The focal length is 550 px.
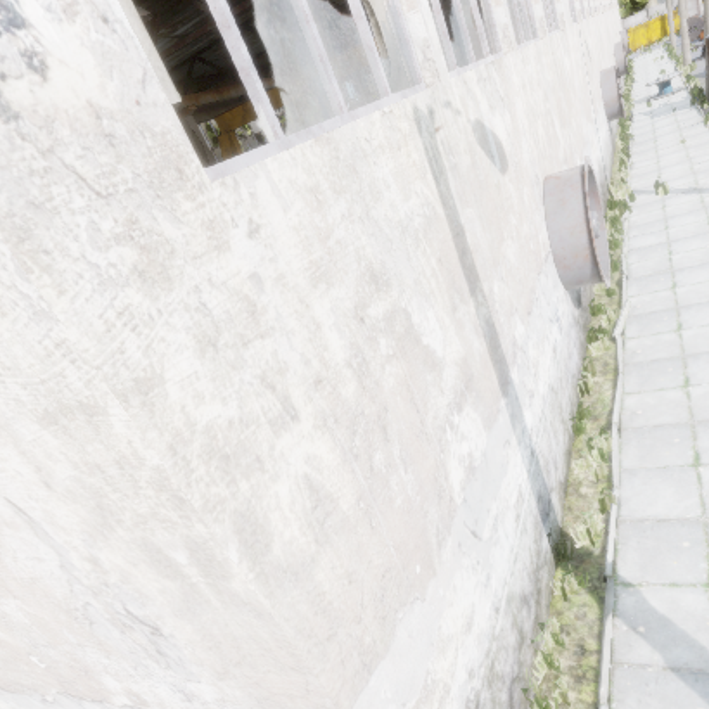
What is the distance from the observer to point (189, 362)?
7.48 feet

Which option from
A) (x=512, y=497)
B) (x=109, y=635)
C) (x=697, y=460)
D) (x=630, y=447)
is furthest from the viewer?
(x=630, y=447)

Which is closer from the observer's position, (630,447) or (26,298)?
(26,298)

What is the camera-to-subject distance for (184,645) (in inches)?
114

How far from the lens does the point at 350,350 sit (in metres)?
3.30

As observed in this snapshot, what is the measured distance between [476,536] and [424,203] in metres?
2.80

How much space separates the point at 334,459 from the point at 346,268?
1171 millimetres

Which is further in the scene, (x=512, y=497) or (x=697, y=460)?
(x=697, y=460)

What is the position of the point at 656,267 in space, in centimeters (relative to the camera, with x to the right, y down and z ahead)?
(718, -204, 1276)

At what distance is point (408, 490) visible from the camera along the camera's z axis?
3.60 m

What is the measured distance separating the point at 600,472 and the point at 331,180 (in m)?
5.95

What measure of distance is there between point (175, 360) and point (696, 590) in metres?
5.89

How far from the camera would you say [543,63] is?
36.3 feet

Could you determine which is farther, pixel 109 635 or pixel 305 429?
pixel 109 635

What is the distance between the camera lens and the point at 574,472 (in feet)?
25.4

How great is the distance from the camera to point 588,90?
18.4 m

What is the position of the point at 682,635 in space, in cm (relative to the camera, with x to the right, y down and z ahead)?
(330, 282, 500)

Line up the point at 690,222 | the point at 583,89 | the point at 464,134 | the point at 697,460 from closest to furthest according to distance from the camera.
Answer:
the point at 464,134, the point at 697,460, the point at 690,222, the point at 583,89

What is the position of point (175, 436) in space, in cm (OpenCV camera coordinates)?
(-67, 32, 215)

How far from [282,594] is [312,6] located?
28886mm

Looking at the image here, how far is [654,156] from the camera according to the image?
22.0 metres

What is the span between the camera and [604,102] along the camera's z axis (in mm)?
23167

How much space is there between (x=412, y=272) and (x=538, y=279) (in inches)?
171
